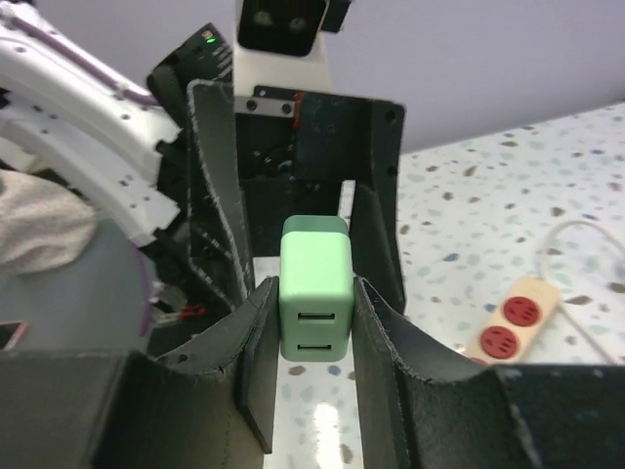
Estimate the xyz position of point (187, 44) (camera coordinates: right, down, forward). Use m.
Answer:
(-0.088, -0.130, 0.252)

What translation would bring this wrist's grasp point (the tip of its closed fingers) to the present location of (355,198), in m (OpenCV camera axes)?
(0.023, -0.043, 0.086)

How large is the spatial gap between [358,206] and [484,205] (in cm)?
39.1

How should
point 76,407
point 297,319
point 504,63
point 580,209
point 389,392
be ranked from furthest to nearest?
point 504,63, point 580,209, point 297,319, point 389,392, point 76,407

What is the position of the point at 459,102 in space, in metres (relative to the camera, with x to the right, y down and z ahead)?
(0.247, -0.245, 0.676)

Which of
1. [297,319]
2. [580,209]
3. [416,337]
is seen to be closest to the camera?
[416,337]

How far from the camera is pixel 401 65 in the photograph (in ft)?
2.07

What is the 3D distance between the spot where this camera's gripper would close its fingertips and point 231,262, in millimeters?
65

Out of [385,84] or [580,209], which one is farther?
[385,84]

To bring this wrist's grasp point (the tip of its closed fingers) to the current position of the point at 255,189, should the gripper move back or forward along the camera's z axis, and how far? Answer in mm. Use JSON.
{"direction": "forward", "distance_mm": 74}

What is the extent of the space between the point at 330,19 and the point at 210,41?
0.10m

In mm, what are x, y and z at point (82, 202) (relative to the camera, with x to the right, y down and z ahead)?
(-455, -72, 729)

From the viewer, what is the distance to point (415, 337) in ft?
0.28

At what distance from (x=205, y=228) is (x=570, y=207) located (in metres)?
0.50

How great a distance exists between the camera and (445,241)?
0.53 m

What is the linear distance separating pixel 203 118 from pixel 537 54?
2.138 ft

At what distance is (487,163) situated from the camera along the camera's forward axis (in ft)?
2.02

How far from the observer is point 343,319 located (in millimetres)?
131

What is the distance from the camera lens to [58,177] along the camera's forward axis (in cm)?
70.3

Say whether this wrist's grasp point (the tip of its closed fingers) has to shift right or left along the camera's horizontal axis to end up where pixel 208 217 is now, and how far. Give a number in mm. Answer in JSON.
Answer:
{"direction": "left", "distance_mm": 59}

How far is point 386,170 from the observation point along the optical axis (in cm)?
21.7

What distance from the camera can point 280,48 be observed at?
0.21m

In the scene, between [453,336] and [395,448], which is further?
[453,336]

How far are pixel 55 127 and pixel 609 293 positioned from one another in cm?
61.0

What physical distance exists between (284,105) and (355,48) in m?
0.46

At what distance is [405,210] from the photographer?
59.1cm

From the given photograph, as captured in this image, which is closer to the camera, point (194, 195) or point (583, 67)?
point (194, 195)
